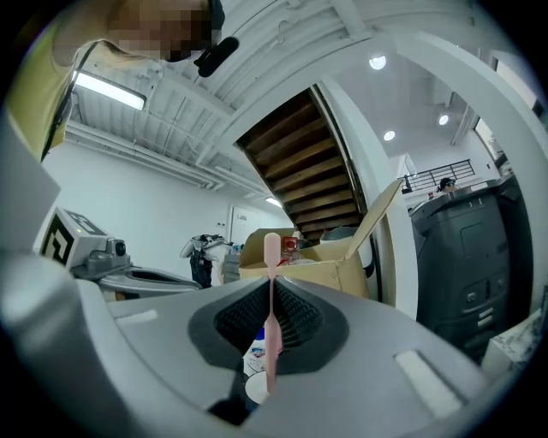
What's the range from the camera to the spot at (225,166)? The spot at (225,166) sits 7.8 ft from the camera.
Estimate the depth separation of the spot at (181,192) relative to the spot at (354,173). How much farther the spot at (181,192) is than the spot at (354,173) from the camera: 1.1 ft.
Find the depth of the spot at (184,173). From the lens, the spot at (184,173) is about 6.7 ft away.
